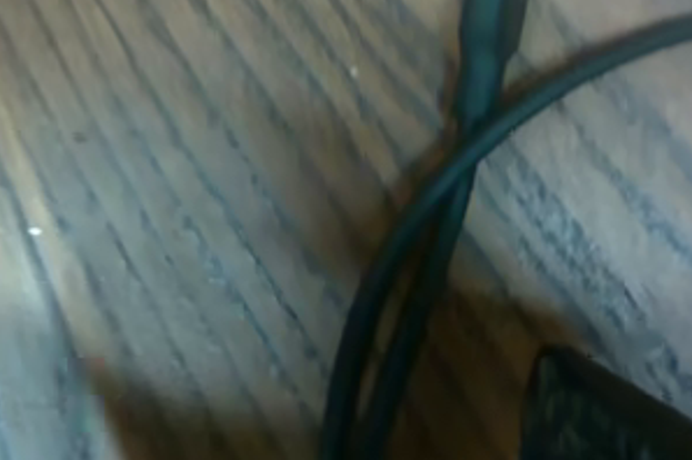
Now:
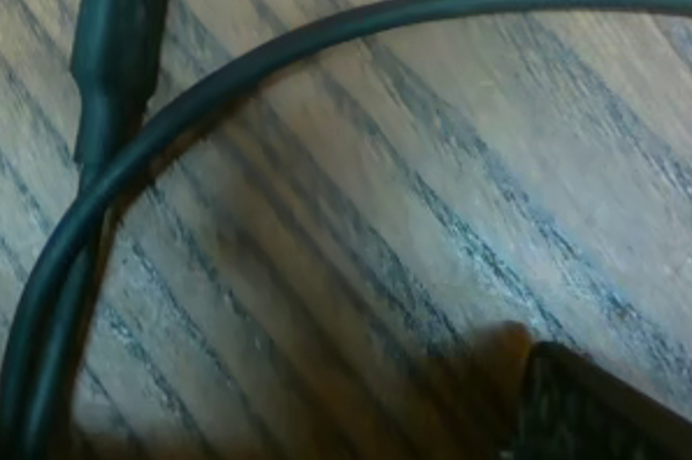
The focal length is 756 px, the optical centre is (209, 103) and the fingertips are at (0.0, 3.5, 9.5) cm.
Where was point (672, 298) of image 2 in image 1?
out of view
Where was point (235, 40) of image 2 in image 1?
[435, 21]
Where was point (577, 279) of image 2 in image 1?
out of view
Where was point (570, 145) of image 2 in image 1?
out of view
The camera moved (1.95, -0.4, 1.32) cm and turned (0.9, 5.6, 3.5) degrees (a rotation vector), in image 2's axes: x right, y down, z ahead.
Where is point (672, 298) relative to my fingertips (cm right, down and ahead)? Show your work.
Match in image 1: out of view, so can't triangulate
Depth by eye ≈ 10.0 cm
Right of the camera = (x - centre x) · depth / focal length = (672 - 209) · 10.0 / 756 = 6.1 cm
Down from the camera = (y - centre y) · depth / focal length = (298 - 103) · 10.0 / 756 = 2.6 cm
From the fingertips = (right, down, depth) - fingertips = (6.1, 2.6, 10.0) - (0.0, 3.5, 9.5) = (6.1, -0.9, 0.5) cm
Is that point where the fingertips would close? no
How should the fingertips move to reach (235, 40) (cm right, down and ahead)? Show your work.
Match in image 1: (435, 21)
Lens distortion: small
Without the rotation = (435, 21) rotated by (-0.9, -5.6, -3.5) degrees = (351, 24)
Shift in x = 351 - 235 = 116 px
Pixels from centre = 351 - 209 = 142 px
Depth = (focal length · move right - pixels from centre · move ahead) / shift = (756 · 1.95 - 142 · 1.32) / 116 = (1474.2 - 187.44) / 116 = 1286.76 / 116 = 11.1 cm
Right of the camera = (x - centre x) · depth / focal length = (235 - 209) · 11.1 / 756 = 0.4 cm
Down from the camera = (y - centre y) · depth / focal length = (40 - 103) · 11.1 / 756 = -0.9 cm
From the fingertips = (right, down, depth) - fingertips = (0.4, -0.9, 11.1) - (0.0, 3.5, 9.5) = (0.4, -4.4, 1.6) cm
Is that point where the fingertips would close? no
